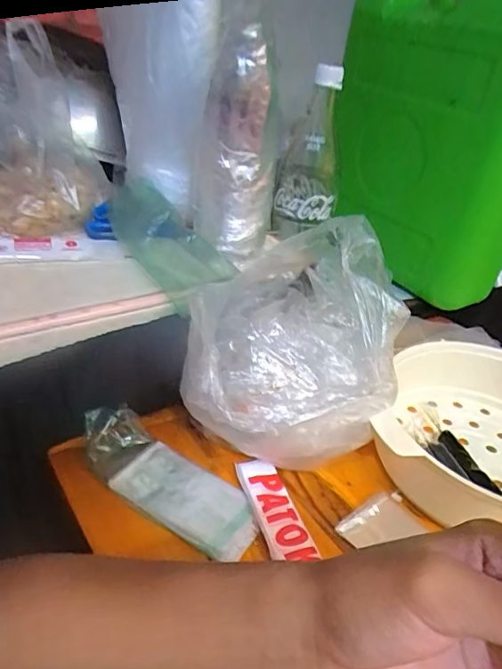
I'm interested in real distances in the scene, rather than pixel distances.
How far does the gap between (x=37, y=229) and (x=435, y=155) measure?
47.9 cm

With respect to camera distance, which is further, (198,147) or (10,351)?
(198,147)

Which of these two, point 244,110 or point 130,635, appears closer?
point 130,635

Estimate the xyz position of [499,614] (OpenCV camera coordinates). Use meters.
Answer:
(0.077, 0.087, 0.158)

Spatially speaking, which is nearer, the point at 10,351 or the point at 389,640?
the point at 389,640

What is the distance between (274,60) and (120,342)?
0.913 feet

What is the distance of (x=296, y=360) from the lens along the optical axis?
0.40 m

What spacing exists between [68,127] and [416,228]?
0.45 meters

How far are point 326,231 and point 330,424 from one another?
7.53 inches

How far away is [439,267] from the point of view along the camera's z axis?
69.0 centimetres

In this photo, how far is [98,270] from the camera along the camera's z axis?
49.4 centimetres

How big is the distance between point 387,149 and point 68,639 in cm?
63.6

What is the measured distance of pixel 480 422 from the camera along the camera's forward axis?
575 mm

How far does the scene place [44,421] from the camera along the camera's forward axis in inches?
18.29

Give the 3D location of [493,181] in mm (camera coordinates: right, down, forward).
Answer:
(292, -184, 612)

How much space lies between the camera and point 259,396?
15.34 inches

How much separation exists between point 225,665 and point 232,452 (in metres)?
0.27

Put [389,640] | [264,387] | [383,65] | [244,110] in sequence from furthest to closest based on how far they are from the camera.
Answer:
[383,65] → [244,110] → [264,387] → [389,640]

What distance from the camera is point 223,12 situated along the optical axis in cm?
43.7

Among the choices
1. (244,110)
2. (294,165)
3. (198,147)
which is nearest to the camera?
(244,110)

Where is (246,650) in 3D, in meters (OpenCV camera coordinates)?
(-0.002, 0.137, 0.221)

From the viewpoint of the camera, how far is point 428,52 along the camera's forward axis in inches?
23.36

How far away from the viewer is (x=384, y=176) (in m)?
0.68
